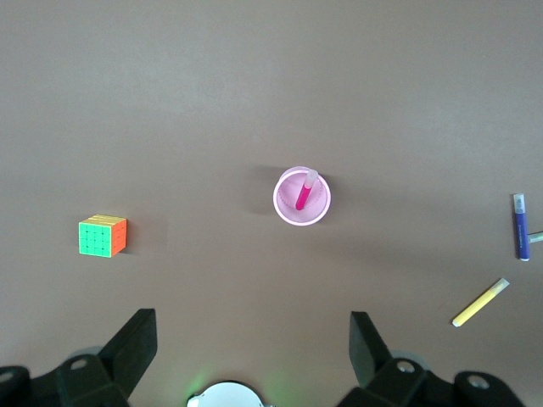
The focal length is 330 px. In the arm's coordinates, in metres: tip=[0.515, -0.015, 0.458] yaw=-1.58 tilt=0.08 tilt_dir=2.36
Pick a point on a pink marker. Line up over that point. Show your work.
Pink marker: pixel (311, 174)
Going straight down, the gripper lands at: (282, 207)
Offset right in the image ~ 0.049 m
Offset up in the image ~ 0.059 m
Image right, in the arm's axes = (cos(yaw), sin(yaw)) = (cos(-1.58), sin(-1.58)) = (-0.009, -1.000)
Image up, in the arm's axes = (-sin(yaw), cos(yaw)) = (1.000, -0.009)
Move = offset right * image right + offset up * image up = 0.049 * (-0.009, -1.000) + 0.059 * (1.000, -0.009) = (0.059, -0.050) m
New position = tip + move = (0.515, -0.015) + (0.059, -0.050) = (0.574, -0.065) m
Length of the move = sqrt(0.059**2 + (-0.050)**2) = 0.077 m
Lined up to begin with (within 0.02 m)? 0.077 >= 0.02, so no
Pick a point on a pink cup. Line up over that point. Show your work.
Pink cup: pixel (287, 190)
Going straight down, the gripper lands at: (282, 207)
Offset right in the image ~ 0.009 m
Offset up in the image ~ 0.027 m
Image right, in the arm's axes = (cos(yaw), sin(yaw)) = (cos(-1.58), sin(-1.58)) = (-0.009, -1.000)
Image up, in the arm's axes = (-sin(yaw), cos(yaw)) = (1.000, -0.009)
Move = offset right * image right + offset up * image up = 0.009 * (-0.009, -1.000) + 0.027 * (1.000, -0.009) = (0.027, -0.009) m
New position = tip + move = (0.515, -0.015) + (0.027, -0.009) = (0.542, -0.024) m
Length of the move = sqrt(0.027**2 + (-0.009)**2) = 0.028 m
Lined up to begin with (within 0.02 m)? 0.028 >= 0.02, so no
